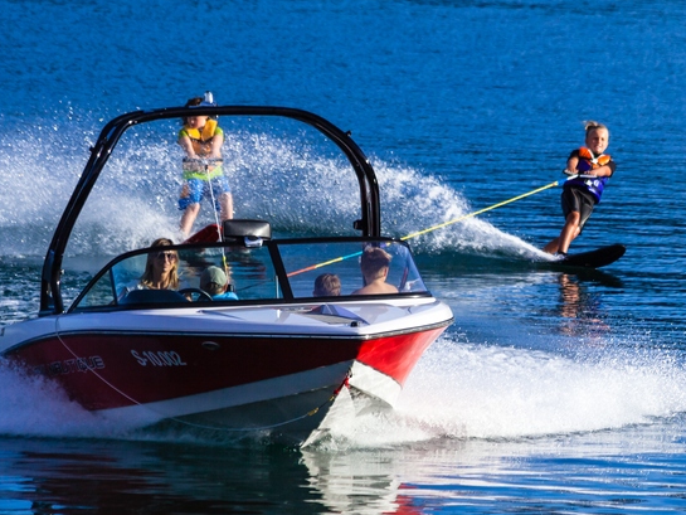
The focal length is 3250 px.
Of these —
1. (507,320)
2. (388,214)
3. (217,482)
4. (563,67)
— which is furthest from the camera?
(563,67)

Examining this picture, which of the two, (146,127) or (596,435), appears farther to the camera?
(146,127)

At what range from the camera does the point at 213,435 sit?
2028 cm

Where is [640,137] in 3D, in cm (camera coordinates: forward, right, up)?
(4984, 454, 183)

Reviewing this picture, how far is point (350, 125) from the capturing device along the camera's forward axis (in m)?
50.1

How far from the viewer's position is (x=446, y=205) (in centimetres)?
3807

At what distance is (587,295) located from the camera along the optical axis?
103 feet

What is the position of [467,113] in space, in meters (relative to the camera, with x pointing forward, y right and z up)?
(52.38, 2.00, 2.31)

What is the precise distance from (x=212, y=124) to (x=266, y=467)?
1175 cm

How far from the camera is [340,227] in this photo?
1482 inches

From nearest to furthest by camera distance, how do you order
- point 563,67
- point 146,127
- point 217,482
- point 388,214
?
point 217,482 < point 388,214 < point 146,127 < point 563,67

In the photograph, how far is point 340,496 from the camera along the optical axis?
59.6 ft

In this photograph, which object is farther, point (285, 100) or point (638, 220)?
point (285, 100)

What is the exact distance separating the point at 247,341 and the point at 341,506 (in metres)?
1.46

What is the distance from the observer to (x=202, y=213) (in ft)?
115

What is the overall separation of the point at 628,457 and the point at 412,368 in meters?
1.70

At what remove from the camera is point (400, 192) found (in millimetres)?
38934

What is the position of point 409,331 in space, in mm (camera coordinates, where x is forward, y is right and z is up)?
(19105, 391, -436)

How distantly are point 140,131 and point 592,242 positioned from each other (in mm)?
11729

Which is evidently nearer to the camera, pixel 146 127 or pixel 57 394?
pixel 57 394

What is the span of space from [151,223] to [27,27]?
32.0 m

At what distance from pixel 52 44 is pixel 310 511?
1869 inches

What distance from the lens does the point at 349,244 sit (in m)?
20.5
